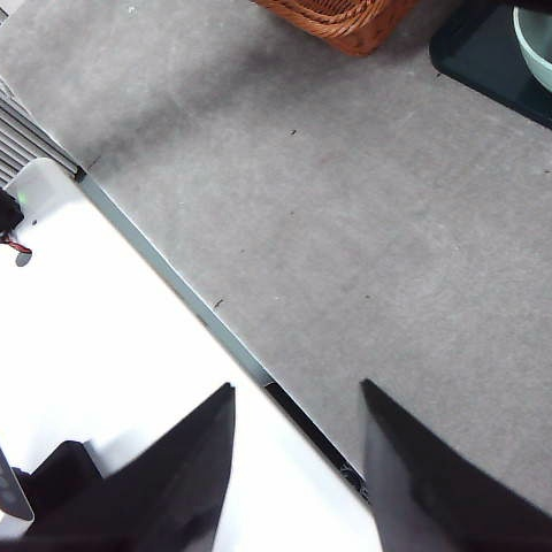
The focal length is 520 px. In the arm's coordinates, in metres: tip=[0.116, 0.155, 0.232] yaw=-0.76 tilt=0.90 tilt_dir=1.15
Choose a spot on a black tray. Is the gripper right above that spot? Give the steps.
Black tray: pixel (475, 48)
Going straight down, the gripper lands at: (437, 478)
Offset right in the picture ≈ 0.066 m
Offset up in the picture ≈ 0.304 m
Picture right, in the arm's axes = (cos(yaw), sin(yaw)) = (cos(-0.76), sin(-0.76)) = (0.725, -0.689)
Picture up, in the arm's axes = (-sin(yaw), cos(yaw)) = (0.689, 0.725)
Move = offset right × picture right + offset up × picture up = 0.066 × (0.725, -0.689) + 0.304 × (0.689, 0.725) = (0.257, 0.175) m
New position = tip + move = (0.116, 0.155) + (0.257, 0.175) = (0.373, 0.330) m
Distance to move = √(0.257² + 0.175²) = 0.311 m
Lined up (within 0.02 m)? 0.311 ≥ 0.02, so no
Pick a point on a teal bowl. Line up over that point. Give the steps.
Teal bowl: pixel (539, 31)
Going straight down, the gripper lands at: (437, 478)
Offset right in the picture ≈ 0.106 m
Offset up in the picture ≈ 0.279 m
Picture right, in the arm's axes = (cos(yaw), sin(yaw)) = (cos(-0.76), sin(-0.76)) = (0.725, -0.689)
Picture up, in the arm's axes = (-sin(yaw), cos(yaw)) = (0.689, 0.725)
Move = offset right × picture right + offset up × picture up = 0.106 × (0.725, -0.689) + 0.279 × (0.689, 0.725) = (0.269, 0.129) m
New position = tip + move = (0.116, 0.155) + (0.269, 0.129) = (0.385, 0.284) m
Distance to move = √(0.269² + 0.129²) = 0.298 m
Lined up before the move (within 0.02 m)? 0.298 ≥ 0.02, so no
